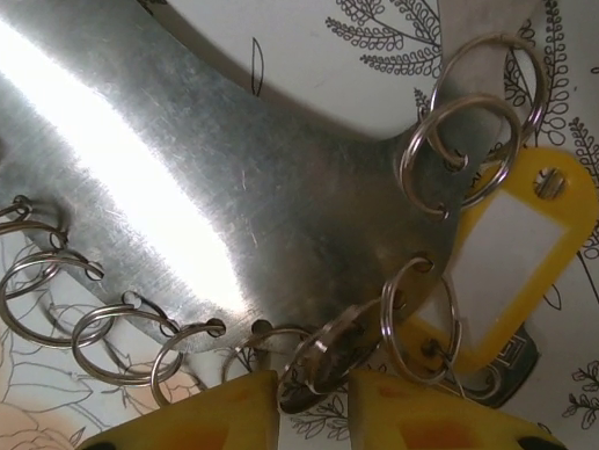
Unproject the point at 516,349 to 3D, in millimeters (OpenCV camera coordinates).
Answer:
(46, 26, 94)

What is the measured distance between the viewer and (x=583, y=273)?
8.9 centimetres

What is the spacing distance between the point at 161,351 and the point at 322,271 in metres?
0.040

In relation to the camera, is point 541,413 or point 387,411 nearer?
point 387,411

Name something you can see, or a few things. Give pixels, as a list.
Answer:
- tilted split ring (334, 358)

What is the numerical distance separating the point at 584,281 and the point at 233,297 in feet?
0.235

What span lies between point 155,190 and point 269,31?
0.124ft

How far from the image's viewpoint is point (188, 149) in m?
0.090

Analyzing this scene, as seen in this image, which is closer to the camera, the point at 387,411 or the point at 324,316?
the point at 387,411

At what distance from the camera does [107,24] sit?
0.087m

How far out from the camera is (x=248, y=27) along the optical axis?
3.34 inches

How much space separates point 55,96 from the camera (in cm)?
9.0

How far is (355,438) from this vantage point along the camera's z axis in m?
0.083

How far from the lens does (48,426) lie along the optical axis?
10.8cm

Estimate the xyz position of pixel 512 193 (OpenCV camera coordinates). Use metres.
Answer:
(0.041, -0.006, 0.086)

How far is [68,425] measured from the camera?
10.7 centimetres
